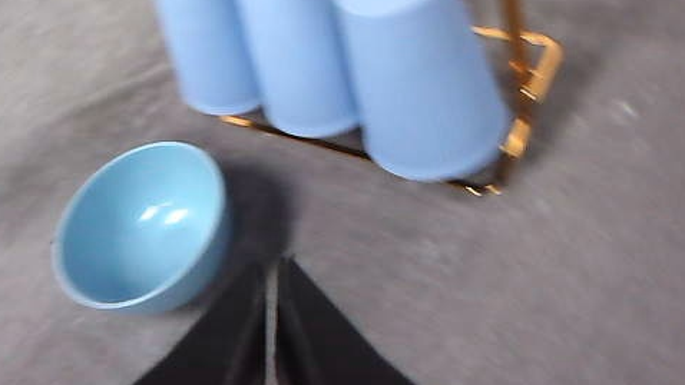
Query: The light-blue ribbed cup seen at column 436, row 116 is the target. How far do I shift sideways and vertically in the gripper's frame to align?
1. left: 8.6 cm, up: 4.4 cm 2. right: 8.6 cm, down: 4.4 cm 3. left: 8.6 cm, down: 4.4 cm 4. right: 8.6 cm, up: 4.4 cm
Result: 2.
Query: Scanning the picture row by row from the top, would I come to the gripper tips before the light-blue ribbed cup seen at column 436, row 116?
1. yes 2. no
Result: 2.
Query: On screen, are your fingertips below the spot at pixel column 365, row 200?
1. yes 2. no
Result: 1.
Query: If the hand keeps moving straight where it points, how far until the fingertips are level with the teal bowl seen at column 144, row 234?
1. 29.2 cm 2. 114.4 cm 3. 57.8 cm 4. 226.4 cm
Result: 1.
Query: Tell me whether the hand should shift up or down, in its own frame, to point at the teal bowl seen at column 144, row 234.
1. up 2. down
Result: 2.
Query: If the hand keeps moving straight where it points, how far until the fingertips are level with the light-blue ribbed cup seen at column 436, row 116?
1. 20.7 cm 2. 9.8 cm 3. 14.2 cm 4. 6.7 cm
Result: 1.
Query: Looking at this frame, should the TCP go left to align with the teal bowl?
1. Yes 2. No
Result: 1.
